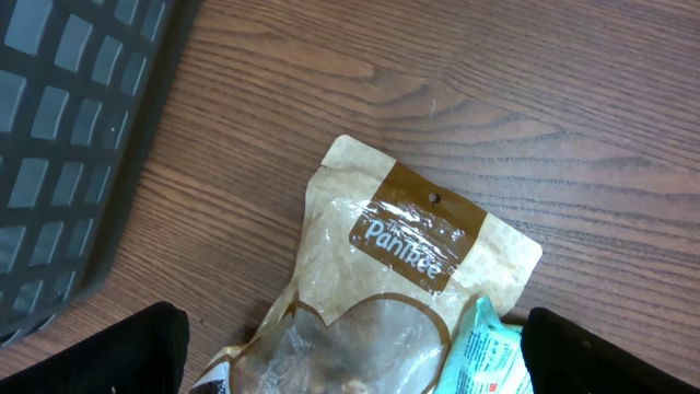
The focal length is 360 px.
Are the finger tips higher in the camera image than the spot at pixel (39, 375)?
yes
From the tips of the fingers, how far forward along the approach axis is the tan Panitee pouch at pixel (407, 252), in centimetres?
11.4 cm
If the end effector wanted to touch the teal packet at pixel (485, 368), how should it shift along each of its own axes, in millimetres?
right by 78 mm, then down by 107 mm, then forward by 70 mm
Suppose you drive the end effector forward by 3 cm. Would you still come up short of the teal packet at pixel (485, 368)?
yes
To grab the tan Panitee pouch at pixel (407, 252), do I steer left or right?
right
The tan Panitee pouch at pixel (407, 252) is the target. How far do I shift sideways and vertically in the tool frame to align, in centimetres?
right by 3.6 cm, then down by 5.7 cm
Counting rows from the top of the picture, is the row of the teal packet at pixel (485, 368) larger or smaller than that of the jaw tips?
larger
